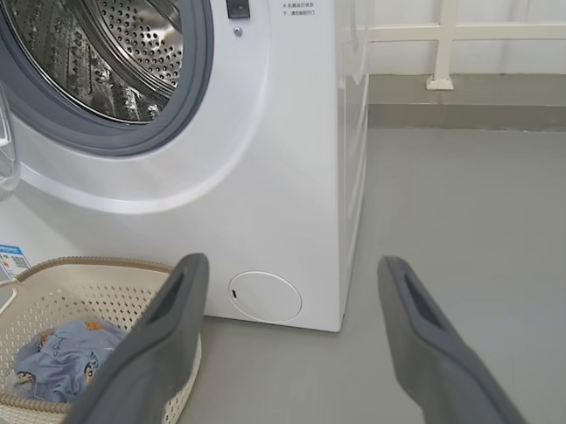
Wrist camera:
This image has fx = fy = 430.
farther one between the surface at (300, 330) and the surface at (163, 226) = The surface at (300, 330)
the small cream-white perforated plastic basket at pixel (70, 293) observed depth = 659 millimetres
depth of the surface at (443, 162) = 1031 millimetres
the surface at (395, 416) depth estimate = 546 millimetres
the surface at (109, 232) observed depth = 611 millimetres
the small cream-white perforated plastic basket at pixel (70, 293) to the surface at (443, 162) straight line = 825 millimetres
